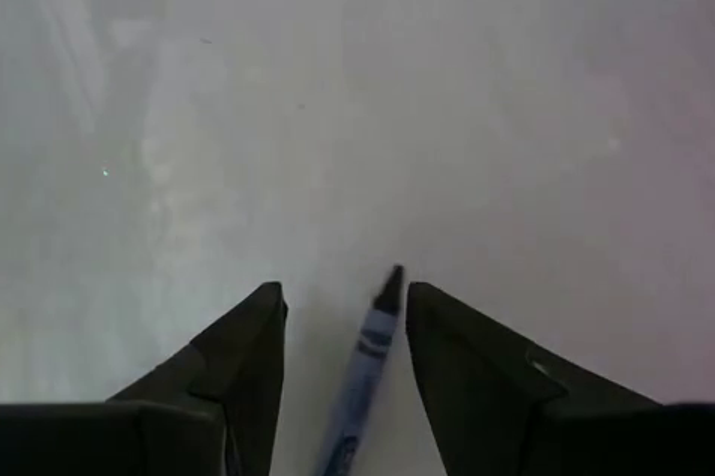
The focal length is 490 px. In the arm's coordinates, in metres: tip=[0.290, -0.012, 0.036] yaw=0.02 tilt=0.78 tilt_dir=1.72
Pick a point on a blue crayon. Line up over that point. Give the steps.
Blue crayon: pixel (365, 359)
Where the gripper would land: (349, 331)
Error right in the picture: about 0.004 m
Error up in the picture: about -0.007 m
Picture right, in the arm's axes = (cos(yaw), sin(yaw)) = (cos(0.02), sin(0.02)) = (1.000, 0.020)
Picture up, in the arm's axes = (-sin(yaw), cos(yaw)) = (-0.020, 1.000)
Move = error right * picture right + error up * picture up = 0.004 * (1.000, 0.020) + (-0.007) * (-0.020, 1.000) = (0.004, -0.007) m
New position = tip + move = (0.290, -0.012) + (0.004, -0.007) = (0.294, -0.019) m
Length of the move = sqrt(0.004^2 + (-0.007)^2) = 0.008 m
Already lined up (within 0.02 m)? 0.008 < 0.02, so yes
